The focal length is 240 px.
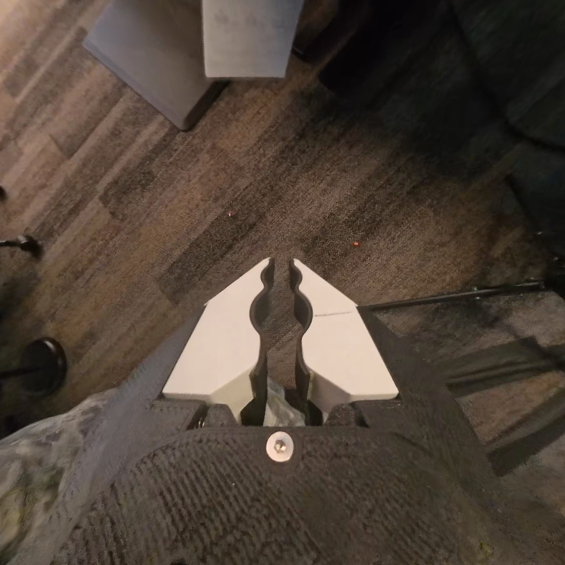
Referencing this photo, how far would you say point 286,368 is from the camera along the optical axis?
2.662 feet

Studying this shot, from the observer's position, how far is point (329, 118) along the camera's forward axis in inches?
33.33

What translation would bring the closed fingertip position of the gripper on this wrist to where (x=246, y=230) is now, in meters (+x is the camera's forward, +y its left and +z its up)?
(0.730, 0.134, 0.180)

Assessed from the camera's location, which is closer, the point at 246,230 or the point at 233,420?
the point at 233,420

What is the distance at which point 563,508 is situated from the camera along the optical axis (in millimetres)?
621

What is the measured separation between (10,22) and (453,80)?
2.21 meters

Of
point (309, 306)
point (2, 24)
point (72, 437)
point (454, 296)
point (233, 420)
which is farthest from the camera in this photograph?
point (2, 24)

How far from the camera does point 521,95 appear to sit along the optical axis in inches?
28.30

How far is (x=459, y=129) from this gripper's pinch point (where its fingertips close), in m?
0.94

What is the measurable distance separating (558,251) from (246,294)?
652mm

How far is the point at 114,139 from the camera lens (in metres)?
1.06

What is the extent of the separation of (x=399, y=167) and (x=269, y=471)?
36.60 inches

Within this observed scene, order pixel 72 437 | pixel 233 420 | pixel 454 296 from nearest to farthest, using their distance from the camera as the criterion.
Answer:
pixel 233 420
pixel 72 437
pixel 454 296

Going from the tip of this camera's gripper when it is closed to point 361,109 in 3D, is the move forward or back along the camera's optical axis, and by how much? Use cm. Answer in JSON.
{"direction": "forward", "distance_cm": 67.0}

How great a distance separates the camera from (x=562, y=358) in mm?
643

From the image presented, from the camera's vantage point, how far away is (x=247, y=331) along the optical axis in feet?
0.28

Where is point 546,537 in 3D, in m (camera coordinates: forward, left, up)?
(0.624, -0.695, -0.672)

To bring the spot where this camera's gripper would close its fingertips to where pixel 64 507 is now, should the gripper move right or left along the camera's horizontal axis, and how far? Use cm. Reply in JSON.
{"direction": "left", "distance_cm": 4.2}

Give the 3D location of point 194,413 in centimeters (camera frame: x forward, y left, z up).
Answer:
(6.0, 2.2, -3.3)

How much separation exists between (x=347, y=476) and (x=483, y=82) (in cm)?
114.7

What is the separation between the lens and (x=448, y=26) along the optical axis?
0.78 m

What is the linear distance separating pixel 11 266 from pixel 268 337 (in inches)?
51.24

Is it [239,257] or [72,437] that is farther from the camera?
[239,257]

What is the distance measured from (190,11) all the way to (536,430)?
1930 millimetres

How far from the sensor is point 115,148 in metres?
1.05

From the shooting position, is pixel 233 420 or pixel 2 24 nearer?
pixel 233 420

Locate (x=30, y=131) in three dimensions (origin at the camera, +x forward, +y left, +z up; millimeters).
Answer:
(1175, 1248, 750)
